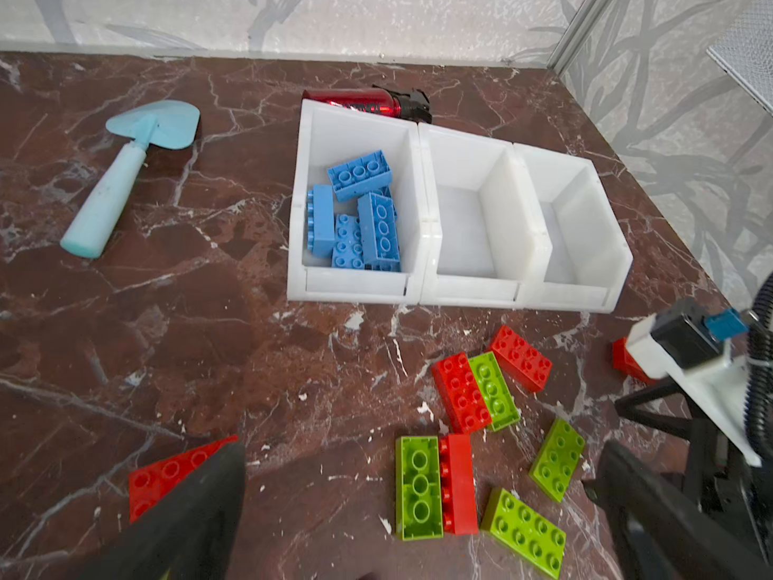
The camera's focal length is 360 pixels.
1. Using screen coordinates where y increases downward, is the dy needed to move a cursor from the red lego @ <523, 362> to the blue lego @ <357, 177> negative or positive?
Negative.
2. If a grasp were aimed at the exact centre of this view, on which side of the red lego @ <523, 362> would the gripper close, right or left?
Left.
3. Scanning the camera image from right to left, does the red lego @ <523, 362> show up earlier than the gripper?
Yes.
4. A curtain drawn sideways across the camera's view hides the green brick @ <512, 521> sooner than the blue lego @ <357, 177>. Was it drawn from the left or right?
Right.
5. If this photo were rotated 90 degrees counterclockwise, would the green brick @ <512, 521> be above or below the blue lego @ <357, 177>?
Above.
